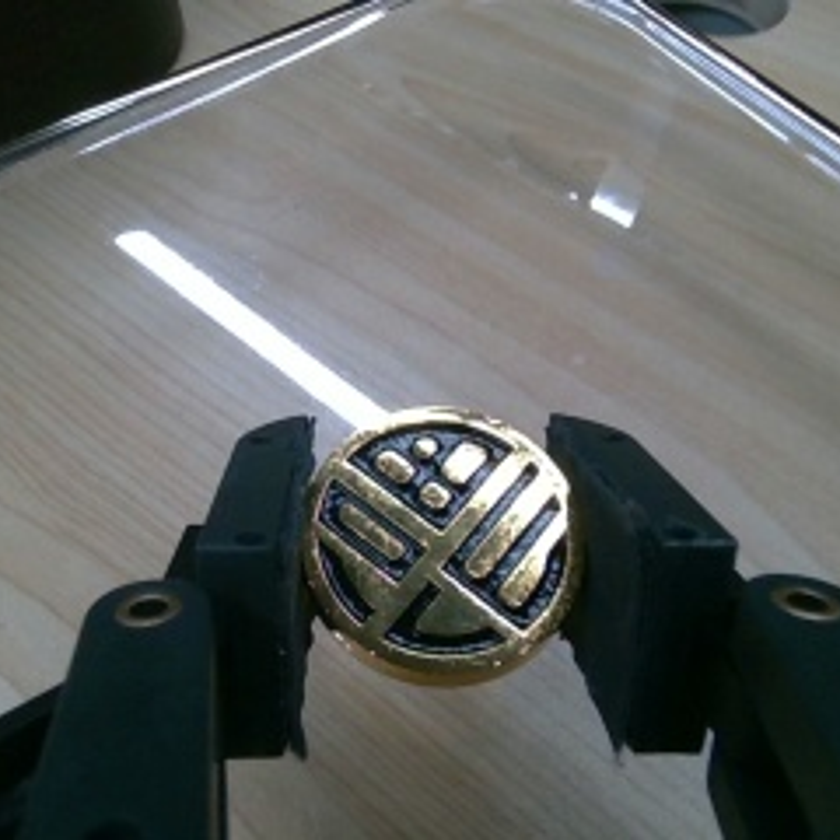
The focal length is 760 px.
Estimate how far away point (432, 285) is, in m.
0.184
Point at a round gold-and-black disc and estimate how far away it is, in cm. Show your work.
Position in the image: (439, 551)
Edges: (441, 411), (441, 684)
Size in pixels = 684 - 411 = 273 px
Real size ≈ 2.8 cm
Distance = focal length * real size / size in pixels = 760 * 2.8 / 273 = 7.8 cm
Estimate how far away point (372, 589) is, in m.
0.076
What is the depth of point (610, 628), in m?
0.076
